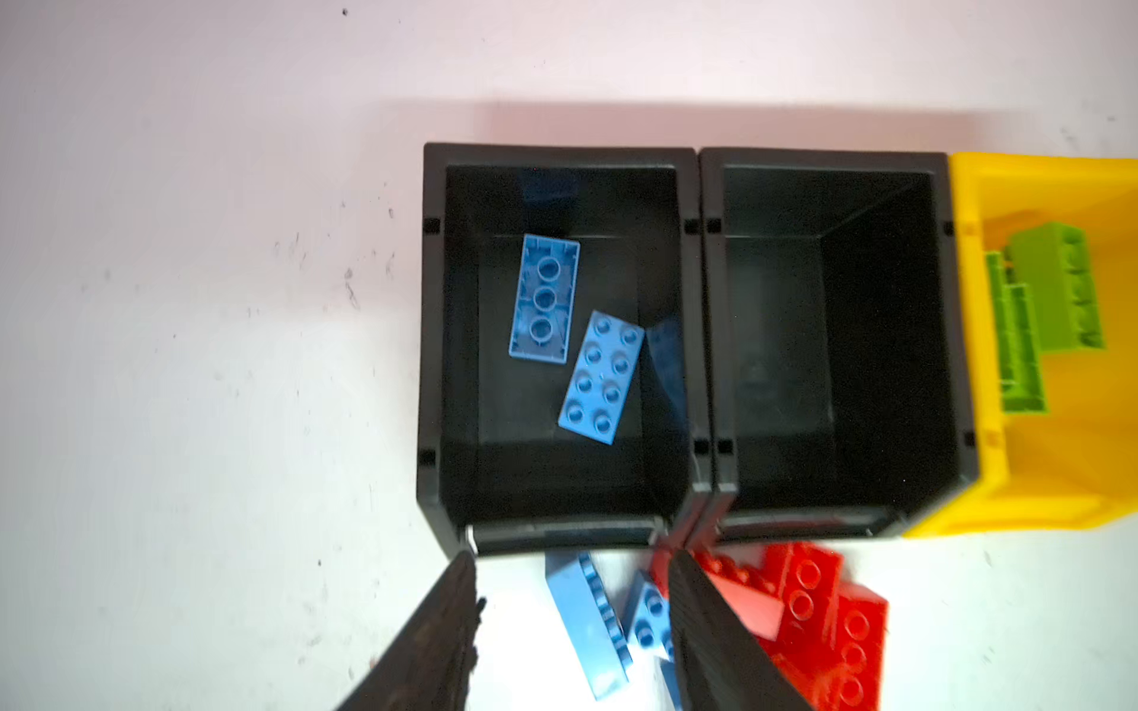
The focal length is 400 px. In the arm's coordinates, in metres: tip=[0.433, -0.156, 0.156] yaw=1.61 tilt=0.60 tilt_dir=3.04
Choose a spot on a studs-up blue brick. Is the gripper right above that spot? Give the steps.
Studs-up blue brick: at (590, 410)
Spot straight below the gripper: (548, 473)
Error right in the picture ~ 0.022 m
Error up in the picture ~ 0.035 m
Picture right, in the arm's axes = (cos(yaw), sin(yaw)) = (cos(1.61), sin(1.61)) = (-0.039, 0.999)
Picture up, in the arm's axes = (-sin(yaw), cos(yaw)) = (-0.999, -0.039)
Move = error right * picture right + error up * picture up = 0.022 * (-0.039, 0.999) + 0.035 * (-0.999, -0.039) = (-0.036, 0.021) m
New position = tip + move = (0.433, -0.156) + (-0.036, 0.021) = (0.397, -0.135) m
Length of the move = sqrt((-0.036)**2 + 0.021**2) = 0.042 m
Lined up (within 0.02 m)? 0.042 >= 0.02, so no
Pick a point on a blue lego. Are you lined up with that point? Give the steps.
Blue lego: at (646, 618)
Spot straight below the gripper: (548, 473)
Error right in the picture ~ 0.052 m
Error up in the picture ~ -0.070 m
Picture right, in the arm's axes = (cos(yaw), sin(yaw)) = (cos(1.61), sin(1.61)) = (-0.039, 0.999)
Picture up, in the arm's axes = (-sin(yaw), cos(yaw)) = (-0.999, -0.039)
Move = error right * picture right + error up * picture up = 0.052 * (-0.039, 0.999) + (-0.070) * (-0.999, -0.039) = (0.068, 0.055) m
New position = tip + move = (0.433, -0.156) + (0.068, 0.055) = (0.501, -0.101) m
Length of the move = sqrt(0.068**2 + 0.055**2) = 0.087 m
Lined up (within 0.02 m)? 0.087 >= 0.02, so no
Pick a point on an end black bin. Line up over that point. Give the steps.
End black bin: at (519, 484)
Spot straight below the gripper: (548, 473)
Error right in the picture ~ -0.017 m
Error up in the picture ~ -0.005 m
Picture right, in the arm's axes = (cos(yaw), sin(yaw)) = (cos(1.61), sin(1.61)) = (-0.039, 0.999)
Picture up, in the arm's axes = (-sin(yaw), cos(yaw)) = (-0.999, -0.039)
Move = error right * picture right + error up * picture up = -0.017 * (-0.039, 0.999) + (-0.005) * (-0.999, -0.039) = (0.006, -0.017) m
New position = tip + move = (0.433, -0.156) + (0.006, -0.017) = (0.439, -0.173) m
Length of the move = sqrt(0.006**2 + (-0.017)**2) = 0.018 m
Already lined up (within 0.02 m)? 0.018 < 0.02, so yes
